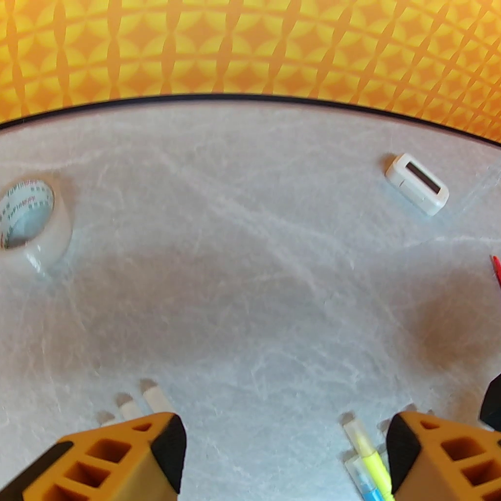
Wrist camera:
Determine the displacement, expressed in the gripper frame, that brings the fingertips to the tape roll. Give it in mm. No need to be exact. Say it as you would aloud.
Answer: left by two hundred forty-nine millimetres, then up by two millimetres, then forward by two hundred one millimetres
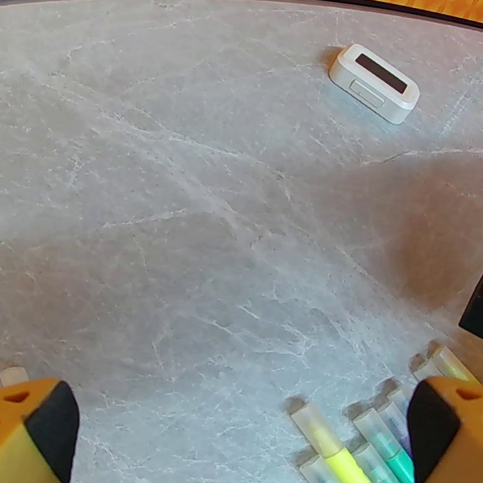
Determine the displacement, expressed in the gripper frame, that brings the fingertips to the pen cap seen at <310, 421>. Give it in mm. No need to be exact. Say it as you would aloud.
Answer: right by fifty-four millimetres, then down by one hundred fifty millimetres, then forward by eighty millimetres
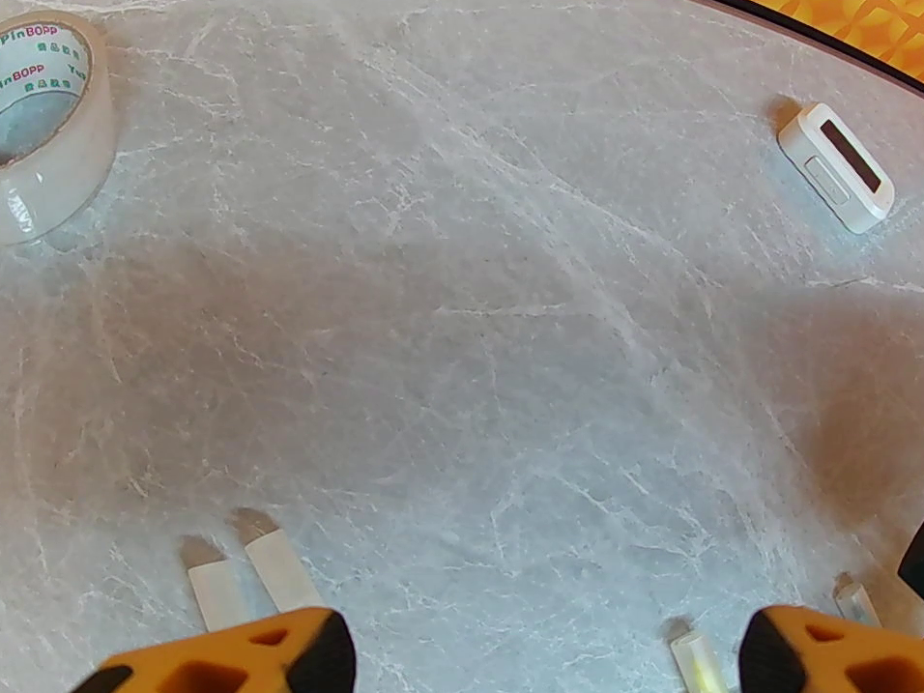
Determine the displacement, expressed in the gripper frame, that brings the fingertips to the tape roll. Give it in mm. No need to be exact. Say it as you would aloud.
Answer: left by two hundred seventeen millimetres, then up by fifty-five millimetres, then forward by one hundred sixty-seven millimetres
